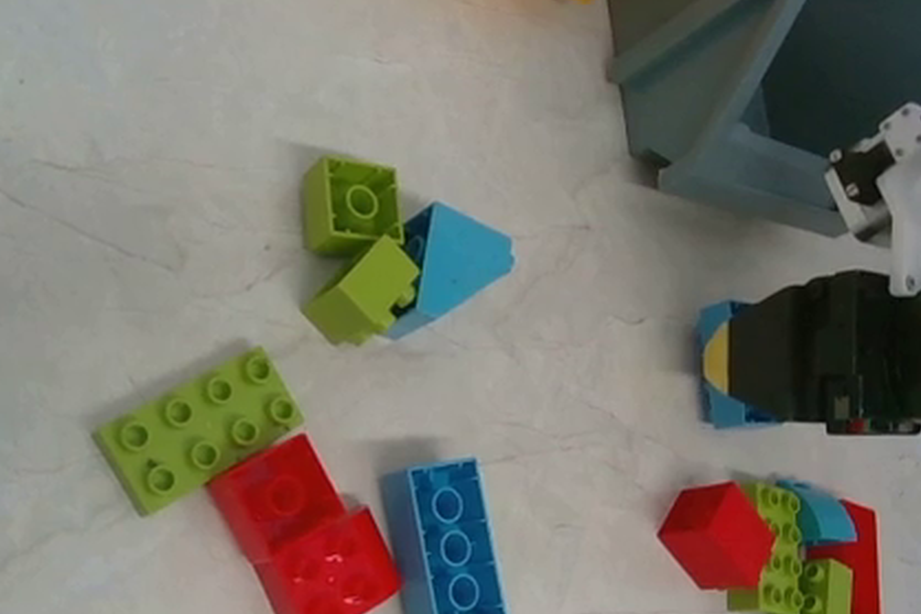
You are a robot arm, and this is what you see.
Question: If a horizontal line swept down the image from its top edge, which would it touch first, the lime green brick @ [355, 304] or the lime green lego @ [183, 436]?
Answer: the lime green brick

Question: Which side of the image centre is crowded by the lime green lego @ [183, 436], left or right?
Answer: left

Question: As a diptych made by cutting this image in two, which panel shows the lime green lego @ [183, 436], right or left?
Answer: left

